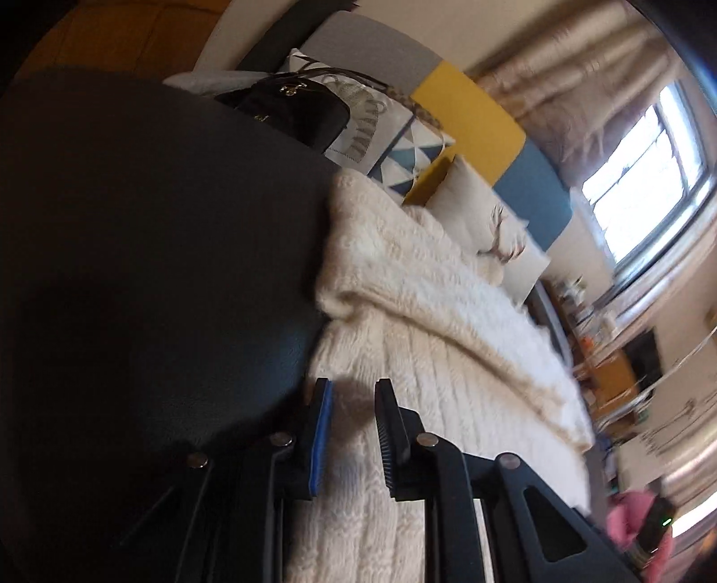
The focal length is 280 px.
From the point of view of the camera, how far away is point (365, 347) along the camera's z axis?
0.140 meters

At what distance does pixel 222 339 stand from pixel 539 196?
104.1cm

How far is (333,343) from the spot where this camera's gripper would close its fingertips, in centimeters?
2.2

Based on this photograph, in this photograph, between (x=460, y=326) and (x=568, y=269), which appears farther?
(x=568, y=269)

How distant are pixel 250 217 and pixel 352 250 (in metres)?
0.071

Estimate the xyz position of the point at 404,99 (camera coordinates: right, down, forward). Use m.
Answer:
(0.136, -0.563, 0.560)

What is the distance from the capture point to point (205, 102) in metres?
0.225

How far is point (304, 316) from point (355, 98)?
653mm

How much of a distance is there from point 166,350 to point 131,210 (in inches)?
3.51

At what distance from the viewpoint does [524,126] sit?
0.681m

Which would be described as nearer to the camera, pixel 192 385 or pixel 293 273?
pixel 192 385

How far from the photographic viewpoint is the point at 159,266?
106mm

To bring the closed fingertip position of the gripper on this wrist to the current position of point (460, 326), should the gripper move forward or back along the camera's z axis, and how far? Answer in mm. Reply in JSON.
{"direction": "forward", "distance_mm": 45}

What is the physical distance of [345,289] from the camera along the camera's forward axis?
0.139m

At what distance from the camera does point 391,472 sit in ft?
0.241

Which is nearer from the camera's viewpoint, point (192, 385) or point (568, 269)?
point (192, 385)

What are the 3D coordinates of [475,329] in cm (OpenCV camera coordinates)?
(8.7, 1.2, 18.4)

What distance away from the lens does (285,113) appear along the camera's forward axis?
18.49 inches

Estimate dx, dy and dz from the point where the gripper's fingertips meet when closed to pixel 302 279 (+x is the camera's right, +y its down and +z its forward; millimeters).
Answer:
(-29, -54, 23)

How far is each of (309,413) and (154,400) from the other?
58mm

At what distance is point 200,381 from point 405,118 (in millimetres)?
705

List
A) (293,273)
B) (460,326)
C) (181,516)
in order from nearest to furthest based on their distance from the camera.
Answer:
(181,516)
(293,273)
(460,326)

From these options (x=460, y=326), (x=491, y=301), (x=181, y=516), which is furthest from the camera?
(x=491, y=301)

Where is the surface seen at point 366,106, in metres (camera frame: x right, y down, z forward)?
(0.031, -0.499, 0.535)

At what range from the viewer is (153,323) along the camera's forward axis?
0.299ft

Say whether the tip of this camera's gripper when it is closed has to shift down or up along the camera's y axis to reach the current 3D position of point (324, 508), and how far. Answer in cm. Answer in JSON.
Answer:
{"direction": "down", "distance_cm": 3.7}

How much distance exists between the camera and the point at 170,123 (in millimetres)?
168
